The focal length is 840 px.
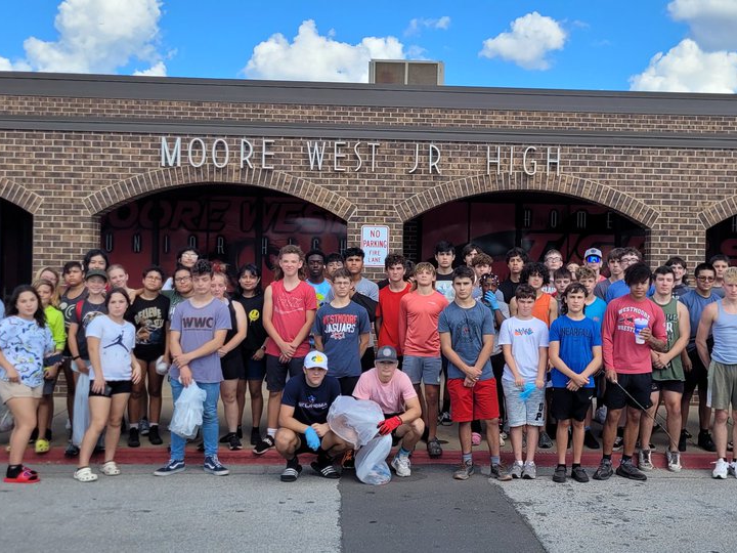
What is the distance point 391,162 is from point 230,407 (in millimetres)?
4161

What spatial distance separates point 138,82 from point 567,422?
698 centimetres

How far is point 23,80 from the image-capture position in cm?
1091

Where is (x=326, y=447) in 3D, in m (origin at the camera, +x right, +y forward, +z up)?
(-0.34, 6.86, -1.38)

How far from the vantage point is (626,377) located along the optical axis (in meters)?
6.82

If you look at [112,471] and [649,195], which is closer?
[112,471]

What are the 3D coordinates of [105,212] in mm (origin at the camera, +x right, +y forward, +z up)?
(-3276, 10966, 805)

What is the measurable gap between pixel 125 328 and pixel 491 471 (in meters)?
3.27

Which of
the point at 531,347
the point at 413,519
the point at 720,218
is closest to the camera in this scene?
the point at 413,519

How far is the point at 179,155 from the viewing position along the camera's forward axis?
1071 cm

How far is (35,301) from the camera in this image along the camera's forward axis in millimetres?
7229

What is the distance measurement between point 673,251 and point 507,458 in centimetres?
442

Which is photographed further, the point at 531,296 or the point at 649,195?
the point at 649,195

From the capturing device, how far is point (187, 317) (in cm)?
724

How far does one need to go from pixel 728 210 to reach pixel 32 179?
8.76 meters

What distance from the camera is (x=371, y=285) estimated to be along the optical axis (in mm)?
8561

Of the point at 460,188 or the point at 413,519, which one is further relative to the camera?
the point at 460,188

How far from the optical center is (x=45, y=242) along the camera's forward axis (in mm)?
10866

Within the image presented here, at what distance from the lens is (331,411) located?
266 inches

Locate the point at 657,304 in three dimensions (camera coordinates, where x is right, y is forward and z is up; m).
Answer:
(2.50, 7.05, -0.24)

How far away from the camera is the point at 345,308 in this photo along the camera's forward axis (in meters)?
7.26

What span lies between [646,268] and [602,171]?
13.4 ft

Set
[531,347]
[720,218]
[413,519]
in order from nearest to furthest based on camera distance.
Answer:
[413,519] → [531,347] → [720,218]
